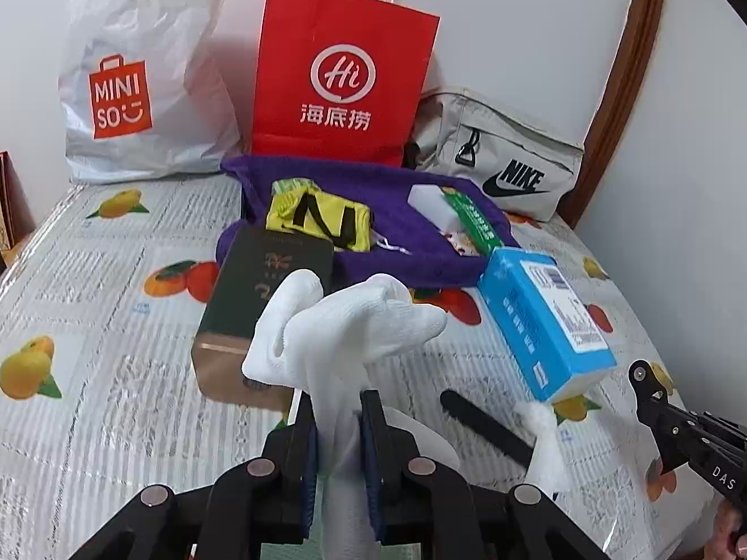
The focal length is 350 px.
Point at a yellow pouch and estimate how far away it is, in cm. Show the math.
Position in the image: (304, 209)
Edge pixels: (271, 202), (370, 229)
Span in pixels = sqrt((370 - 271)**2 + (229 - 202)**2) = 103 px
Real span ~ 10.0 cm
Distance from the camera = focal length * real span / span in pixels = 350 * 10.0 / 103 = 34.0 cm
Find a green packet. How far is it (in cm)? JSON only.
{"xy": [480, 230], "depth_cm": 39.7}
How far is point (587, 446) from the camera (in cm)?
24.4
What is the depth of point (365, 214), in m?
0.340
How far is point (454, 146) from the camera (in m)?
0.476
